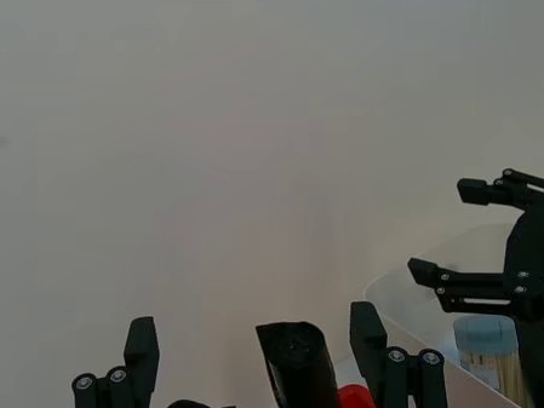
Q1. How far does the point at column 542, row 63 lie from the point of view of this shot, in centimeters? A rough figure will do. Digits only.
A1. 61

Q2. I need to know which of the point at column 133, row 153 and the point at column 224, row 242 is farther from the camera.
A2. point at column 224, row 242

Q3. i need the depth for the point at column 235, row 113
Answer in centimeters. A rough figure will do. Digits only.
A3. 42

